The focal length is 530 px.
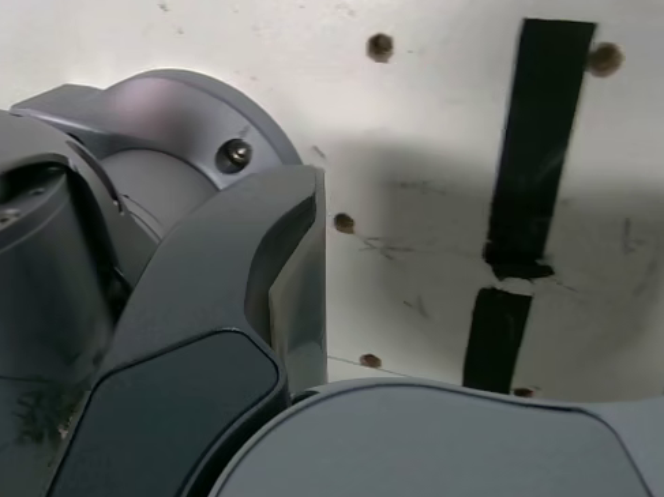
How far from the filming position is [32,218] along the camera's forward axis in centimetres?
10.5

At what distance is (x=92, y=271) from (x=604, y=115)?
143 millimetres

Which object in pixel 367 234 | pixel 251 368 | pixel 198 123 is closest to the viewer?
pixel 251 368

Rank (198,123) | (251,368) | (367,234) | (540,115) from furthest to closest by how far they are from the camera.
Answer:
(367,234) > (198,123) > (540,115) > (251,368)

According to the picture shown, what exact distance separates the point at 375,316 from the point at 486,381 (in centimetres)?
5.2

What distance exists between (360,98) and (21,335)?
0.118 metres

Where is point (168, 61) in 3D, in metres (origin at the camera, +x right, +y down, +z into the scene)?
(-0.058, -0.067, 0.185)

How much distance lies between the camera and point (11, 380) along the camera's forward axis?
108mm

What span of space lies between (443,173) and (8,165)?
125 mm

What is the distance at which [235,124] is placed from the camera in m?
0.177

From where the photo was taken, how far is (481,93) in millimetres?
159

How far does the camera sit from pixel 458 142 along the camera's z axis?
0.555 ft

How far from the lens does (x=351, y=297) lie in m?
0.217

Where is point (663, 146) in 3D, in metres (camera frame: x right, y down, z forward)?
(0.092, -0.029, 0.152)

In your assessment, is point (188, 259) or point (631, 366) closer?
point (188, 259)

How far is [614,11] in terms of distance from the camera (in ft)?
0.452

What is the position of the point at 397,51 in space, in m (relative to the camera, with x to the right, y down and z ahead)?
(0.020, -0.059, 0.160)

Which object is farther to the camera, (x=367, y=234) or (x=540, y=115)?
(x=367, y=234)

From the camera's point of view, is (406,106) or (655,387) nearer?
(406,106)

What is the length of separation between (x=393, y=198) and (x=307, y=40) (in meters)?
0.060

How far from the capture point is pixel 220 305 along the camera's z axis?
78mm

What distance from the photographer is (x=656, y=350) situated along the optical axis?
188 mm

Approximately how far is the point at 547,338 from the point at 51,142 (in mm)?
175
